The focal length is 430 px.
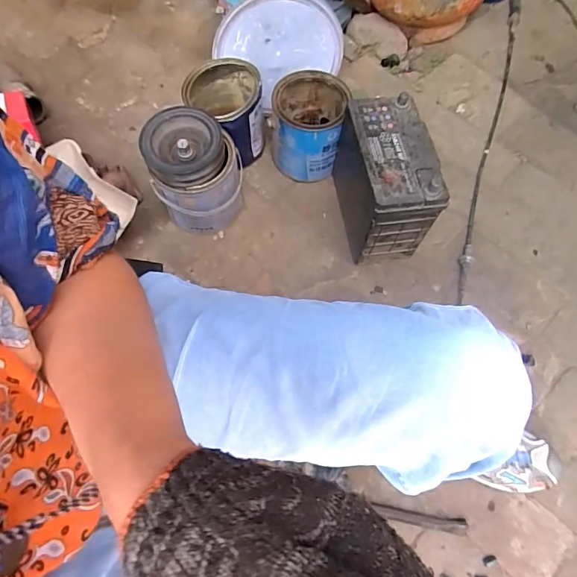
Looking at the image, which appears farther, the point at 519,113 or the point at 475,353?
the point at 519,113

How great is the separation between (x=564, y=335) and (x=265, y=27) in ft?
3.03

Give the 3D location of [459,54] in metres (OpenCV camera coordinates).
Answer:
(0.430, -0.588, 1.088)

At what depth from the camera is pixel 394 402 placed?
297 millimetres

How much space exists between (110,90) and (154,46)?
0.592 ft

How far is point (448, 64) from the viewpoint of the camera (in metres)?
1.07

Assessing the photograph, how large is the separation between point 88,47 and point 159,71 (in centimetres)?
22.2

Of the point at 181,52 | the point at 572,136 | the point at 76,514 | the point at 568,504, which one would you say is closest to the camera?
the point at 76,514

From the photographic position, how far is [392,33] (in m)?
1.07

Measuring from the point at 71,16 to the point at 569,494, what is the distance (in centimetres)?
156.7

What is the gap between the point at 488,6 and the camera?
3.731 feet

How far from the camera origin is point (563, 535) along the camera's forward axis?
2.214ft

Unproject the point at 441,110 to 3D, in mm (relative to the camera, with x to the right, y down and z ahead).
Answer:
(360, -418, 1018)

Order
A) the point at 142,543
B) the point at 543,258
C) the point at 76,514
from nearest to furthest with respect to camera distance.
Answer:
the point at 142,543 → the point at 76,514 → the point at 543,258

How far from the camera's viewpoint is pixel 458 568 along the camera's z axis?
657mm

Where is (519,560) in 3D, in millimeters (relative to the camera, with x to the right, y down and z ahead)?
(352, 413, 658)

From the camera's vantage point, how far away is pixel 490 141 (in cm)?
97.6

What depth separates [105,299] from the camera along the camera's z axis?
0.27 m

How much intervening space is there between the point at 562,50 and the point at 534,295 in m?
0.67

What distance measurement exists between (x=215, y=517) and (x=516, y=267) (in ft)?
2.85

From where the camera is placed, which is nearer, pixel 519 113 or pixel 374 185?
pixel 374 185

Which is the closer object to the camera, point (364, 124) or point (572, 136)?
point (364, 124)

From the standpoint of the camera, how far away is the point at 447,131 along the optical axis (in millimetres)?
987
